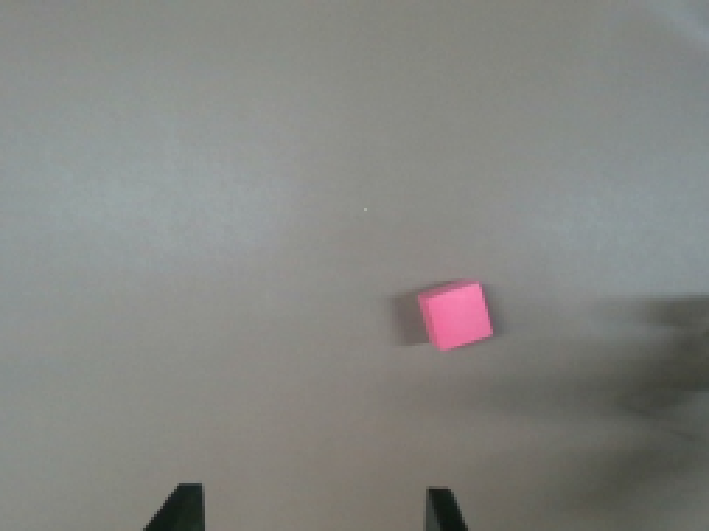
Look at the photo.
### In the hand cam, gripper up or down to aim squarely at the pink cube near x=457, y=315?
up

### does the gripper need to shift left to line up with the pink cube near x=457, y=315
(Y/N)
N

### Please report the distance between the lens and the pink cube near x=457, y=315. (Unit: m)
0.556 metres

